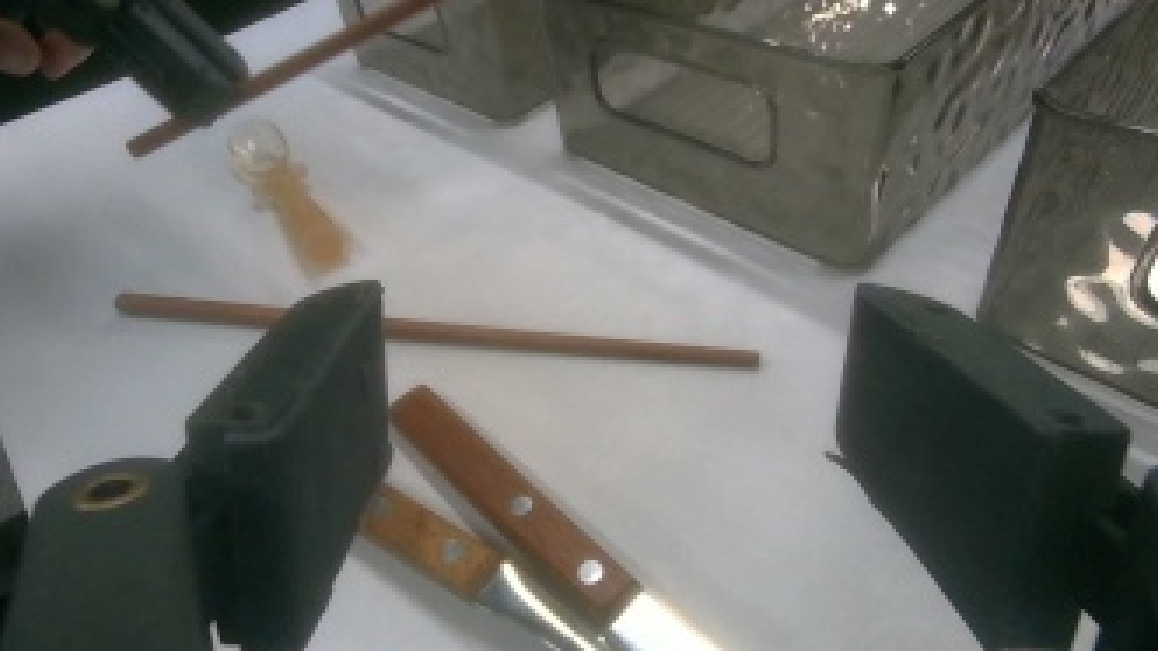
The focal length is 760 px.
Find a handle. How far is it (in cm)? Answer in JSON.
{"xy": [592, 582], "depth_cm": 17.4}
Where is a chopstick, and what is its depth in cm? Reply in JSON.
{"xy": [141, 306], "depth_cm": 30.6}
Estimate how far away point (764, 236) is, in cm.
27.6
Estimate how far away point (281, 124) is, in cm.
41.7
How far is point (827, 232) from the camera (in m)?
0.252
